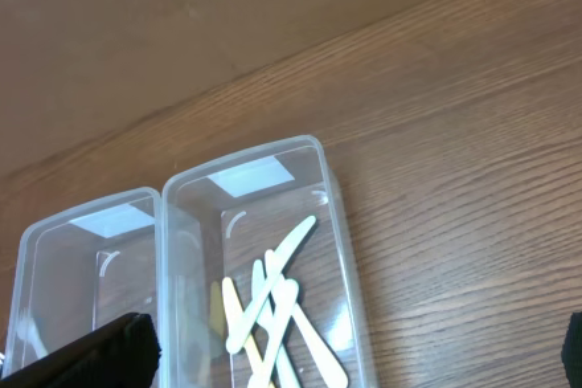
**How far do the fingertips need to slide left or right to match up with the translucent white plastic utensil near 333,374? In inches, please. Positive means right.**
-0.9

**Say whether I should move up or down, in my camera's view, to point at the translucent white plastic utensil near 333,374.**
down

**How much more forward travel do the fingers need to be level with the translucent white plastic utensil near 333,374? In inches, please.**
9.4

